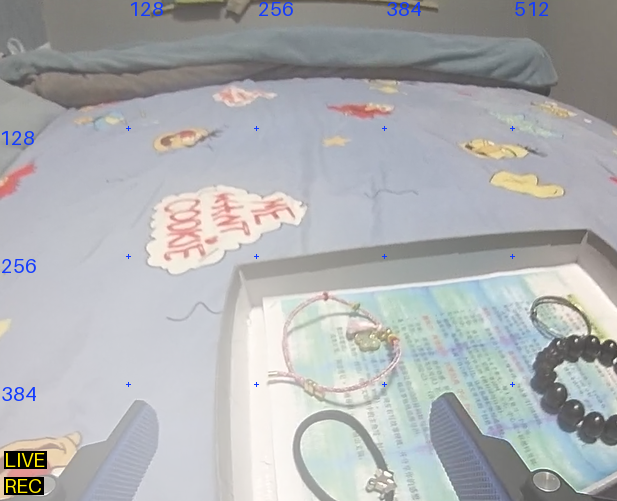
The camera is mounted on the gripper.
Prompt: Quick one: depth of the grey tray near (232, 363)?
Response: 19.8cm.

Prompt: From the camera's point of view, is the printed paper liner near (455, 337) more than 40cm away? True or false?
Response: False.

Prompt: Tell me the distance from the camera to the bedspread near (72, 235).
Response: 35.4cm.

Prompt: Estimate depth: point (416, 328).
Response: 24.2cm.

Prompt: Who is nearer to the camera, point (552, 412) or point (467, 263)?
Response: Point (552, 412).

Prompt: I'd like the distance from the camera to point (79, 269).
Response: 30.6cm.

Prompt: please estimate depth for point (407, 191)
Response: 41.6cm.

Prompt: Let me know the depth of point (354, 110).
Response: 73.1cm.

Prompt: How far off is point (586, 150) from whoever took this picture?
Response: 59.8cm.

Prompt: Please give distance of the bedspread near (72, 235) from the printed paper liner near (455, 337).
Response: 36.5cm.

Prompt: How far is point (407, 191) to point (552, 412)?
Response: 28.5cm.

